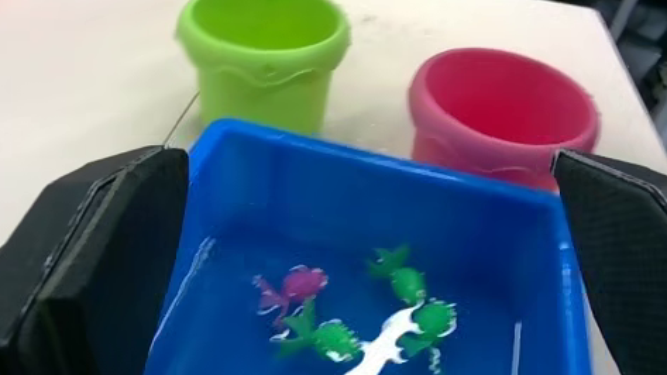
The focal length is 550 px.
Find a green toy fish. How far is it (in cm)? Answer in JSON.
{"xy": [408, 282], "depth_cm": 28.4}
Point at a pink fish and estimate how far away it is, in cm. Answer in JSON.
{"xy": [305, 282], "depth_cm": 28.3}
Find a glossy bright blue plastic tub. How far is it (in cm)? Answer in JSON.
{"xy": [279, 202], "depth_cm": 29.7}
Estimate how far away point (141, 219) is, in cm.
7.5
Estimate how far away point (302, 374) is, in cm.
24.8
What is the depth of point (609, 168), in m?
0.09
